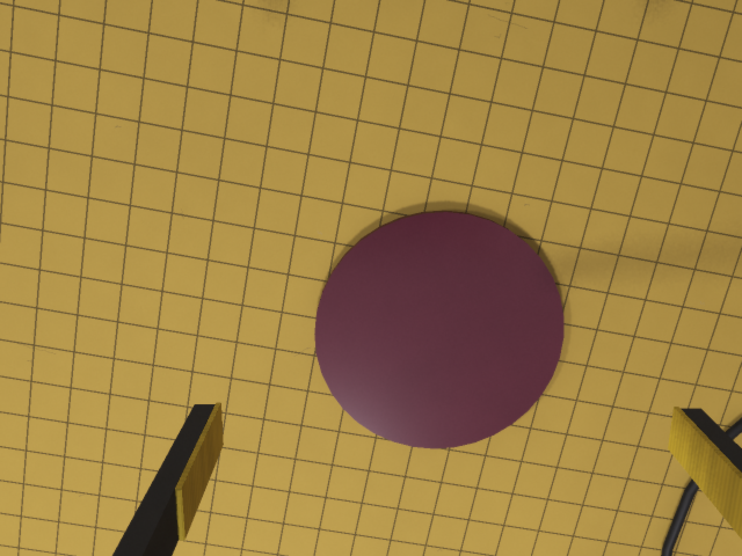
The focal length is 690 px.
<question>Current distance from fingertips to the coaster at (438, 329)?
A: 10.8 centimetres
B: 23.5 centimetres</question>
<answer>A</answer>
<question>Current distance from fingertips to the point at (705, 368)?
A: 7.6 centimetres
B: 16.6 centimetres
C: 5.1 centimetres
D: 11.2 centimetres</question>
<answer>B</answer>
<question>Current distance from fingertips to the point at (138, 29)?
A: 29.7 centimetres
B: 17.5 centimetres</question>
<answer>B</answer>
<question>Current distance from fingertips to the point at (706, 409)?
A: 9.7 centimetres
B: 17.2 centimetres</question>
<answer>B</answer>
